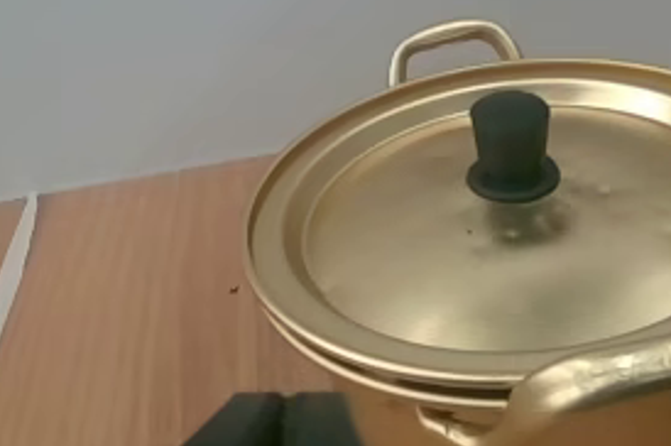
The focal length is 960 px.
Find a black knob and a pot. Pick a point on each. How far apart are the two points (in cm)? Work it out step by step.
Black knob: at (513, 172), depth: about 27.8 cm
Pot: at (539, 263), depth: about 25.6 cm
Difference across the image: about 2.5 cm
Depth difference = 27.8 - 25.6 = 2.2 cm
Straight-line distance = sqrt(difference across the image^2 + depth difference^2) = sqrt(2.5^2 + 2.2^2) = 3.3 cm
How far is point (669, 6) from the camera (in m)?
0.487
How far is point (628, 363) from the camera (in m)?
0.192
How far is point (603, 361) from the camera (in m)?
0.195
